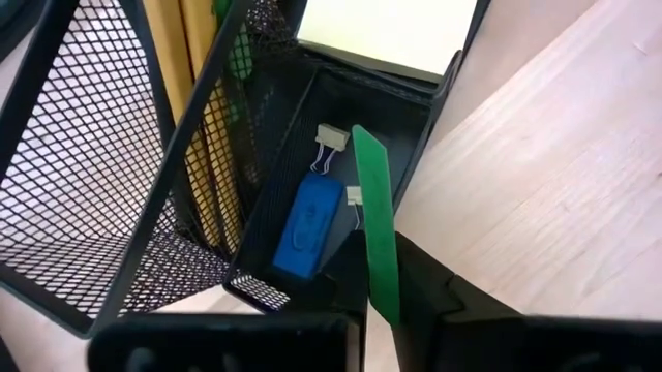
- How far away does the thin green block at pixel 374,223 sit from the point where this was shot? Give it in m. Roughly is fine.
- Approximately 0.08 m.
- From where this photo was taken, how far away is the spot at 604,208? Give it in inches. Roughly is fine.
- About 6 in.
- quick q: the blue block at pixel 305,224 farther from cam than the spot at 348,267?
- yes
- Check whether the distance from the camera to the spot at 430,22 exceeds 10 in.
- no
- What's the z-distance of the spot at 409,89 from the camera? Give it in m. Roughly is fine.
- It's 0.14 m away.
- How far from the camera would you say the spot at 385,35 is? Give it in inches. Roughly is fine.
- Its depth is about 6 in.
